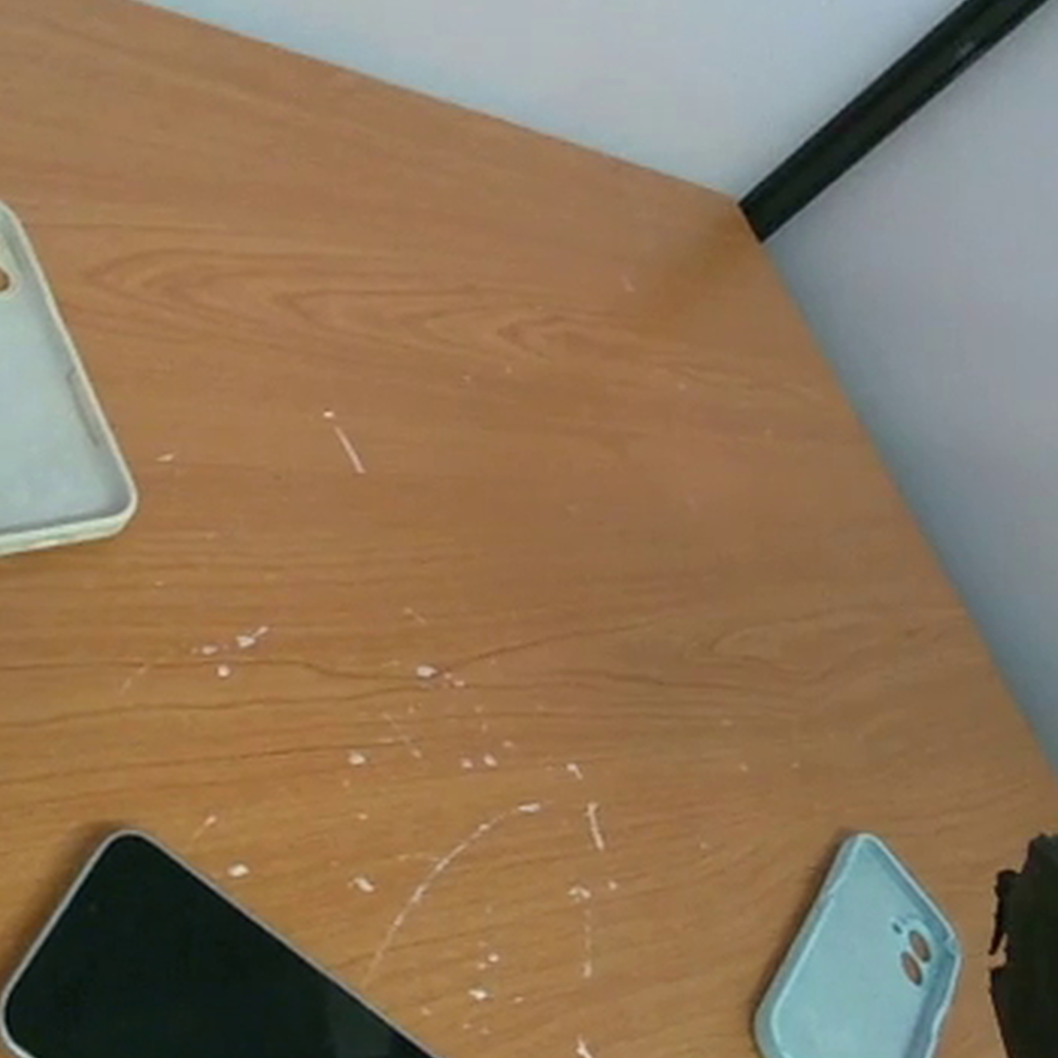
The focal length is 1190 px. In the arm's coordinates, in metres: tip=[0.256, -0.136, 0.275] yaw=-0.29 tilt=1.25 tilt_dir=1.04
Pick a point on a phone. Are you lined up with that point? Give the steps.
Phone: at (162, 1004)
Going straight down, the gripper lands: left of the picture
Offset right in the picture ~ 0.087 m
Offset up in the picture ~ 0.078 m
Picture right, in the arm's axes = (cos(yaw), sin(yaw)) = (cos(-0.29), sin(-0.29)) = (0.958, -0.286)
Picture up, in the arm's axes = (-sin(yaw), cos(yaw)) = (0.286, 0.958)
Move = offset right * picture right + offset up * picture up = 0.087 * (0.958, -0.286) + 0.078 * (0.286, 0.958) = (0.106, 0.050) m
Target = tip + move = (0.256, -0.136) + (0.106, 0.050) = (0.362, -0.086) m
Length of the move = sqrt(0.106**2 + 0.050**2) = 0.117 m
Lined up (within 0.02 m)? 0.117 >= 0.02, so no
